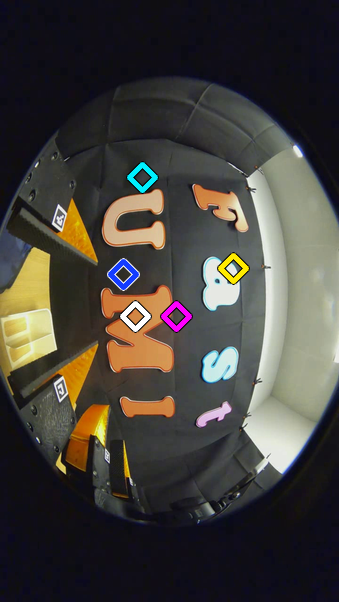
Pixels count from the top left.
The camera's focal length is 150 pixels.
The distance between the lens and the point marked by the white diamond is 572 mm.
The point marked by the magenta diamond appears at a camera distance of 611 mm.
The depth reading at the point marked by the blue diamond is 560 mm.
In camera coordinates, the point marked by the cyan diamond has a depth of 542 mm.
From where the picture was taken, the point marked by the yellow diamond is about 666 mm away.
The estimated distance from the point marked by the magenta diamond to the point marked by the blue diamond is 293 mm.
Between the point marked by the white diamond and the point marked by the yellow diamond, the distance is 569 mm.
